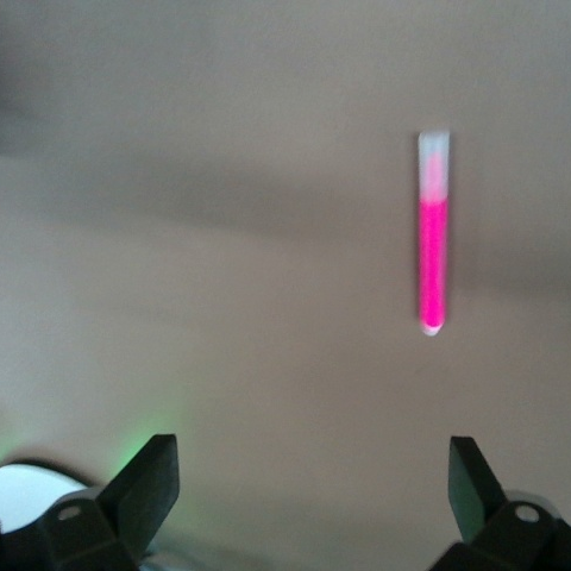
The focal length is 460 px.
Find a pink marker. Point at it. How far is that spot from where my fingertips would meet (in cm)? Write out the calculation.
Where the fingertips would meet: at (313, 464), depth ≈ 16.4 cm
Pink marker: at (431, 256), depth ≈ 27.7 cm
Ahead = object depth − fingertip depth = 27.7 − 16.4 = 11.3 cm
Right of the fingertips ≈ 6.4 cm
Down from the fingertips ≈ -8.3 cm
Straight-line distance = √(ahead² + right² + down²) = √(11.3² + 6.4² + (-8.3)²) = 15.4 cm
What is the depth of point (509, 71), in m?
0.217
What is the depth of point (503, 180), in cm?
24.9
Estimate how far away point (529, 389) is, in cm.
33.7
